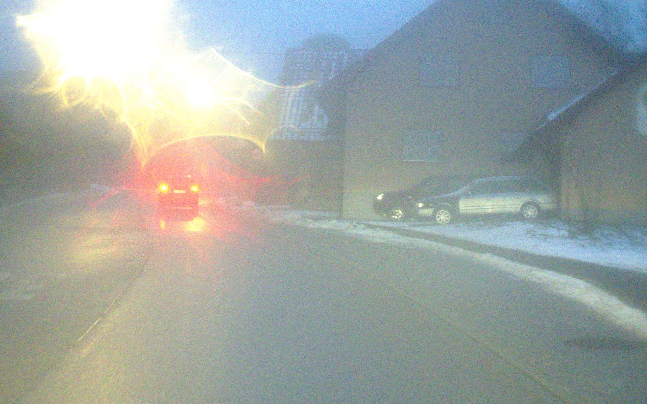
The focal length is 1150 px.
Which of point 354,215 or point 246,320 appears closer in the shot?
point 246,320

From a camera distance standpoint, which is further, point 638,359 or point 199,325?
point 199,325

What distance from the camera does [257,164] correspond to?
177 feet

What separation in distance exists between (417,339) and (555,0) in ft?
103

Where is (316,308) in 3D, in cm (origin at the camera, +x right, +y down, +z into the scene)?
(-6, 135, 1421)

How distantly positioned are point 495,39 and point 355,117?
575 centimetres

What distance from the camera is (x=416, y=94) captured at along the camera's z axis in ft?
136

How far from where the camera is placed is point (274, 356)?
10.0 m

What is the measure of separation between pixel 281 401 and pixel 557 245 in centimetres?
1795

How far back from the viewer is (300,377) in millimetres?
9116

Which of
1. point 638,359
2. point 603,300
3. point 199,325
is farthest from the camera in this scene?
point 603,300

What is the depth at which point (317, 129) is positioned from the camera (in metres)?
48.8

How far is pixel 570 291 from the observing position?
16844 mm

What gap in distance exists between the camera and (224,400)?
27.3ft

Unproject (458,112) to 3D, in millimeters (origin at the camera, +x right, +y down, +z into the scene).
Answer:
(4925, -3021, 41368)

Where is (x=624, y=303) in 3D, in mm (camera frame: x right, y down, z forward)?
(3777, 1303, 14382)

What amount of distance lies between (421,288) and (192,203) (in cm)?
3215

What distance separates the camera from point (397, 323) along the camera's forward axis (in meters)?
12.5

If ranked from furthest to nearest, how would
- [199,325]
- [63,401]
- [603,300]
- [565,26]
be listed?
[565,26], [603,300], [199,325], [63,401]

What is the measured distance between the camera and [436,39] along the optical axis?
41578 mm

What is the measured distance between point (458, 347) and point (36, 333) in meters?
4.17

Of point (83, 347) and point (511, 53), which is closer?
point (83, 347)

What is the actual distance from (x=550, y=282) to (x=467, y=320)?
17.8 feet
